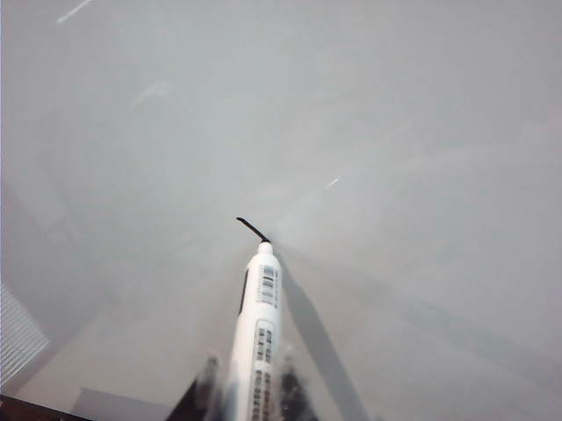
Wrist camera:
Prompt: So how far away from us is the point at <186, 403> in this picture?
Response: 8.2 cm.

